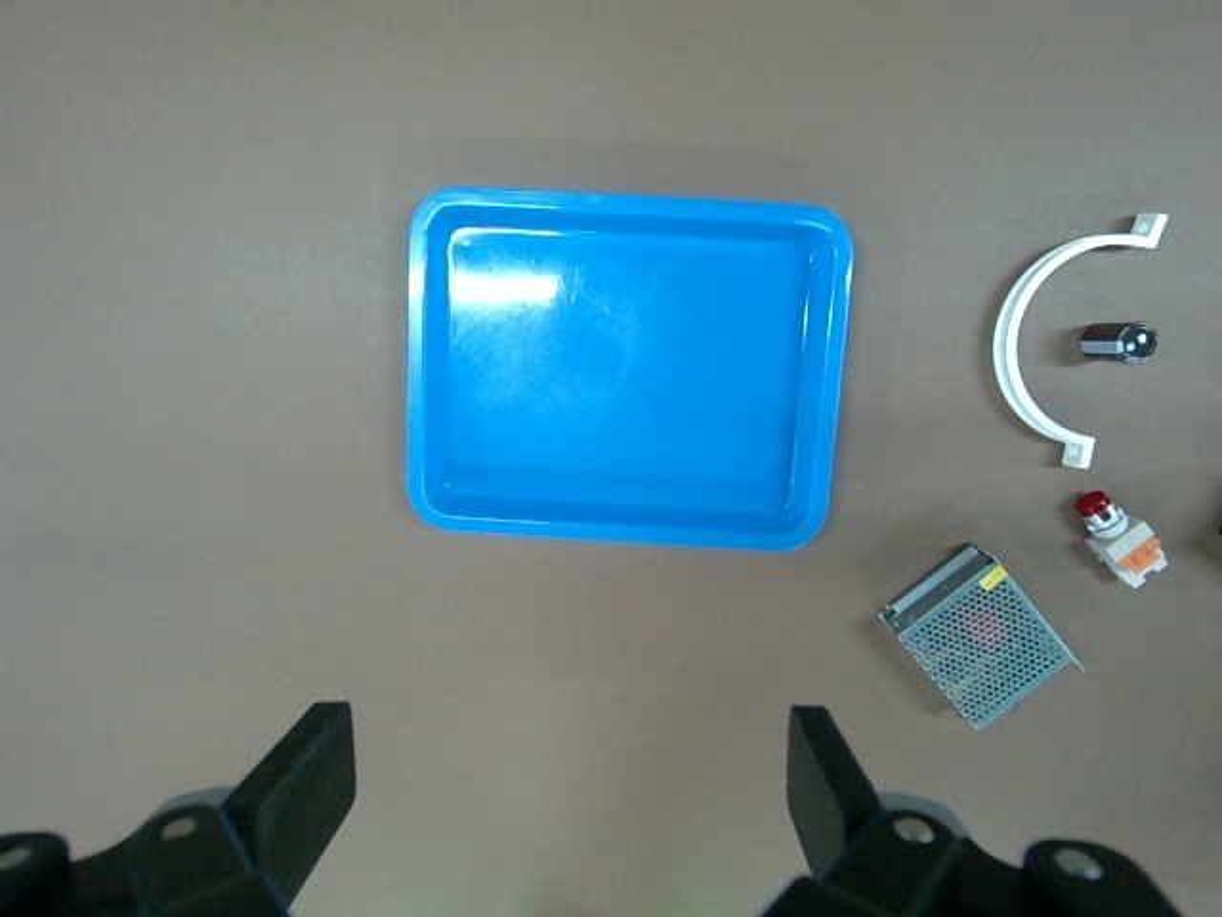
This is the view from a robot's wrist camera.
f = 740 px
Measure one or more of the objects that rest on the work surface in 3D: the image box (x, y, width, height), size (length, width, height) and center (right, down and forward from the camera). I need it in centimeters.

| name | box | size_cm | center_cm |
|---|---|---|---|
| white curved handle | [993, 214, 176, 254] | [19.4, 10.1, 2.5] | [34.8, -9.7, 57.1] |
| metal power supply | [880, 544, 201, 186] | [12.2, 9.8, 4.1] | [29.6, 14.2, 60.4] |
| blue plastic tray | [407, 189, 446, 361] | [32.9, 26.1, 3.1] | [1.1, -6.7, 58.3] |

